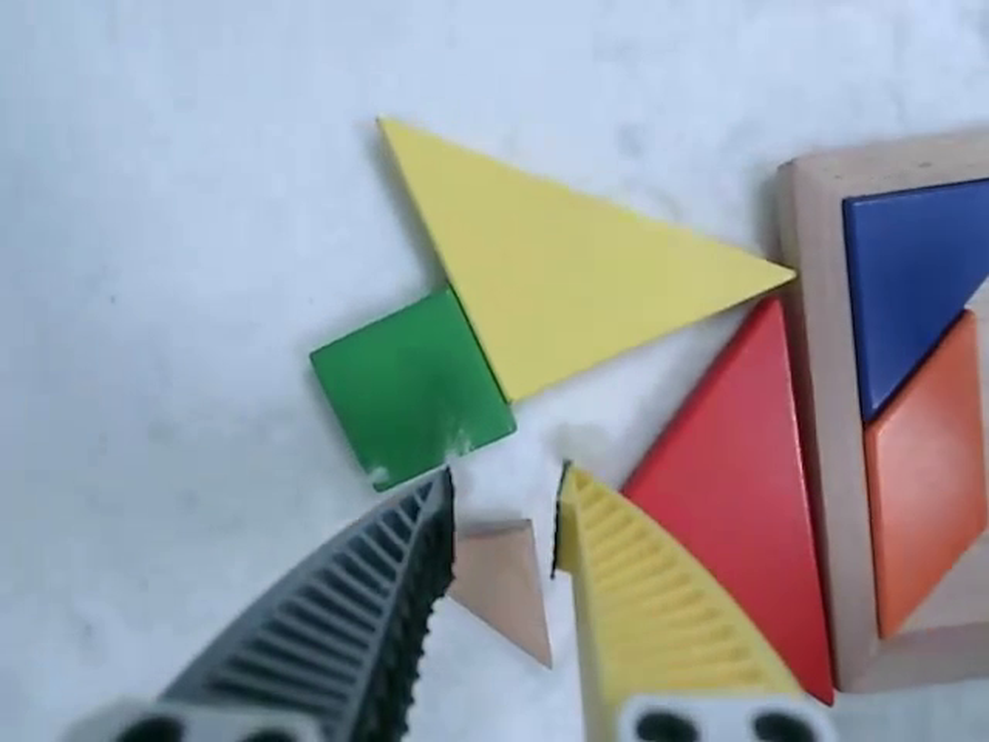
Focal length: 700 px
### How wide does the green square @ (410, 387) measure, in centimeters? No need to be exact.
I'd put it at 4 centimeters.

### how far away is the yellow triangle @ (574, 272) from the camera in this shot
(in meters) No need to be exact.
0.15 meters from the camera.

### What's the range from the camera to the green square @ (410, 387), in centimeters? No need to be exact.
16 centimeters.

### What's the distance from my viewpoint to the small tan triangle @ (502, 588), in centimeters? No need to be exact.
It's 17 centimeters away.

